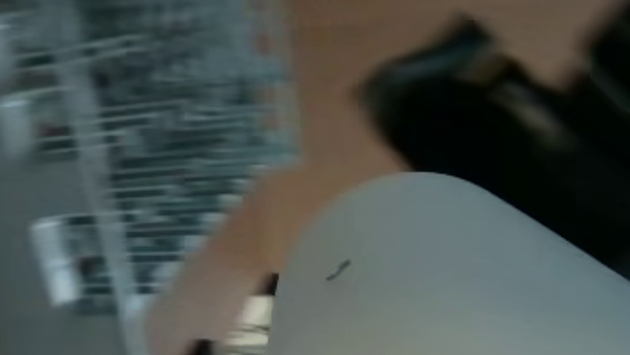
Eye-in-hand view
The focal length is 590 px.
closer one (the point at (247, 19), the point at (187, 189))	point at (187, 189)
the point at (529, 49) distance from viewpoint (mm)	865
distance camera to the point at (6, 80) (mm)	304
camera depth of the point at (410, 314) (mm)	74
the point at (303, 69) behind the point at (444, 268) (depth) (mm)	842
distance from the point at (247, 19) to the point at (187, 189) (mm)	277
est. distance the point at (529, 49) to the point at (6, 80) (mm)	734
